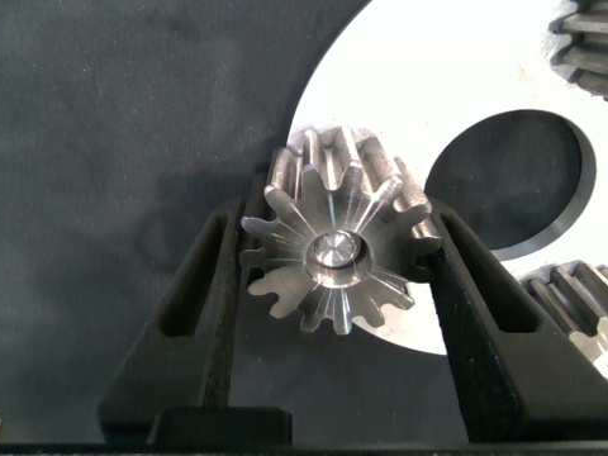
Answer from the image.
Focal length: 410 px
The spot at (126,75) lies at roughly twelve centimetres from the camera.
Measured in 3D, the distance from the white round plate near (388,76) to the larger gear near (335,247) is five centimetres.
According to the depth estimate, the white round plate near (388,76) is eleven centimetres from the camera.
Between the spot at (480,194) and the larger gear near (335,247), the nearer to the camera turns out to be the larger gear near (335,247).
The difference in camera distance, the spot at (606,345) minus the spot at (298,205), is two centimetres.
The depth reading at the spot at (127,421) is six centimetres.
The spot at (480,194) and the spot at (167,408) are eleven centimetres apart.
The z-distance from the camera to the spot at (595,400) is seven centimetres.
